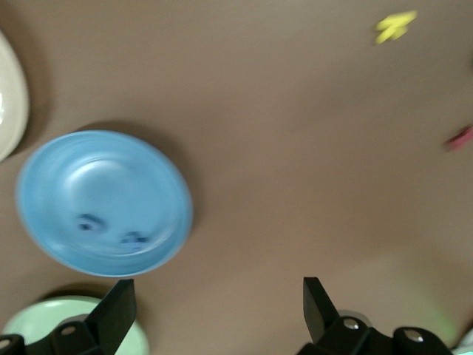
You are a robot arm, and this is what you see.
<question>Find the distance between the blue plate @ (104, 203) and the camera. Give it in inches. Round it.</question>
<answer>14 inches</answer>
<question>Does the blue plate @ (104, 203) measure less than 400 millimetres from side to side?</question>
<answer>yes</answer>
